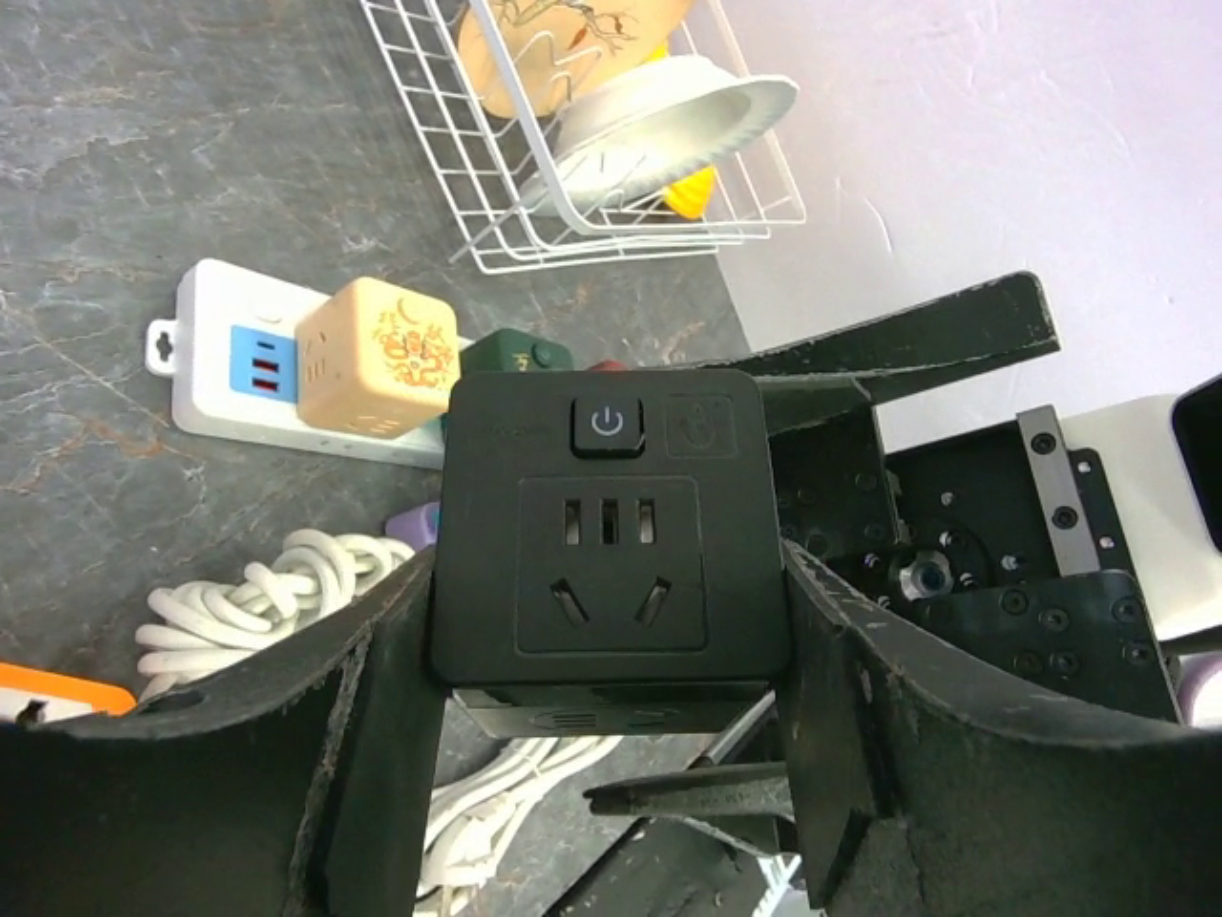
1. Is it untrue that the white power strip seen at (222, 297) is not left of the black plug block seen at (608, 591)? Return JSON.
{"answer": "yes"}
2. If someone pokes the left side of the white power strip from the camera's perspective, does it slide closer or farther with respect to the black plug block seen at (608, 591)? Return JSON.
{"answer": "closer"}
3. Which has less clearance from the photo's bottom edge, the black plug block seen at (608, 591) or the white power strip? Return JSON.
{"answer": "the black plug block"}
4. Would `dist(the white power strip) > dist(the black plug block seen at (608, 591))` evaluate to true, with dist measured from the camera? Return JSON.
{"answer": "yes"}
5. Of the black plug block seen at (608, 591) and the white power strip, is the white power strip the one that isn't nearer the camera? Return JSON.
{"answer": "yes"}
